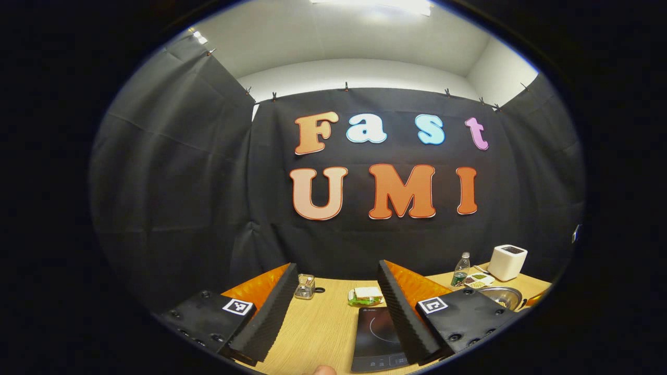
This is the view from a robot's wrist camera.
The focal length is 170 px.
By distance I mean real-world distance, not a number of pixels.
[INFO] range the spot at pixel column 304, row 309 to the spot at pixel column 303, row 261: 41 centimeters
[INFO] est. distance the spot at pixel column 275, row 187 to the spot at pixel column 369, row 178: 52 centimeters
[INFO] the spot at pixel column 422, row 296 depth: 7 centimeters
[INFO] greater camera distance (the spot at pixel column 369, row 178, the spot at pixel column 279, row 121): The spot at pixel column 279, row 121
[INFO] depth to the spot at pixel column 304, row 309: 45 centimeters
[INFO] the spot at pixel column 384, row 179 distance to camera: 80 centimeters
